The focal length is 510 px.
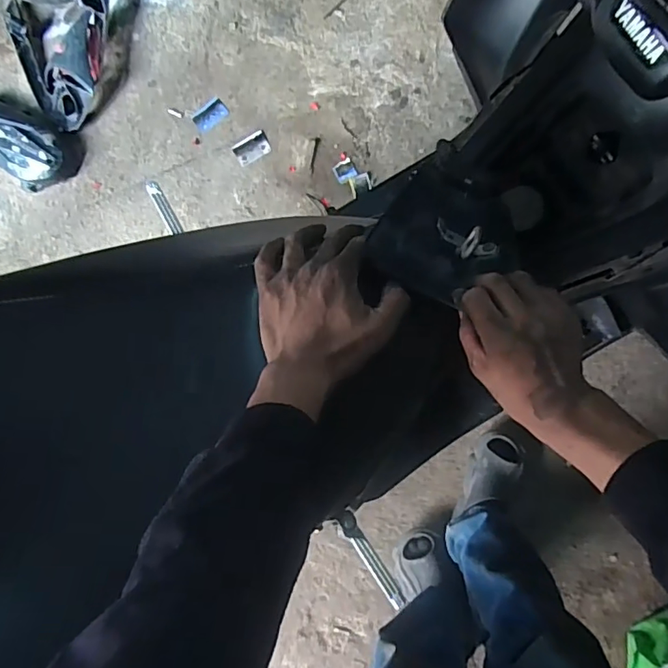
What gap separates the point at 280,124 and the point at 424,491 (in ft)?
3.087

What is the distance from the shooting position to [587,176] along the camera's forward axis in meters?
0.558

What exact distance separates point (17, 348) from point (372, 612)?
0.984 m

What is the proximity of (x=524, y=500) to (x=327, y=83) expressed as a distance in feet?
3.491

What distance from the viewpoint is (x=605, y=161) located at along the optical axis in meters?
0.543

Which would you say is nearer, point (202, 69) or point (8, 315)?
point (8, 315)

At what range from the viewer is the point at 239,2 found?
130.0cm

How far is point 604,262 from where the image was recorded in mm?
549

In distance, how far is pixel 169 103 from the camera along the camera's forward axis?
1.320m

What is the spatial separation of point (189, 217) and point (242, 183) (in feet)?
0.524

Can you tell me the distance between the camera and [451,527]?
1071mm

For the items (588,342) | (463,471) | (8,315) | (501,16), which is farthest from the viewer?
(463,471)

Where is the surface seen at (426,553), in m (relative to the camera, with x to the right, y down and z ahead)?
(0.197, 0.466, 1.083)

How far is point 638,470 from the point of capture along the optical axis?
32.7 cm

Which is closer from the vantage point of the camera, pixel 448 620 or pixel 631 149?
pixel 631 149

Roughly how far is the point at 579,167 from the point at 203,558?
0.551 metres

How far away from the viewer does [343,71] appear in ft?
4.075

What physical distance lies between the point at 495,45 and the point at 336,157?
638 mm

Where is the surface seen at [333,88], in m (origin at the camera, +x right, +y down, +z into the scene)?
(-0.001, -0.597, 1.244)

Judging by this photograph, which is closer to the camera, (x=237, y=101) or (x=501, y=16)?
(x=501, y=16)

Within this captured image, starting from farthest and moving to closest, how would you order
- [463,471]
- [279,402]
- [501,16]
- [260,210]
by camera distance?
1. [260,210]
2. [463,471]
3. [501,16]
4. [279,402]

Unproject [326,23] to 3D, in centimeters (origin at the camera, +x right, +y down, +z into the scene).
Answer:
(-1.8, -76.1, 125.2)

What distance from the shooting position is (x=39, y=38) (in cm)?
141.4
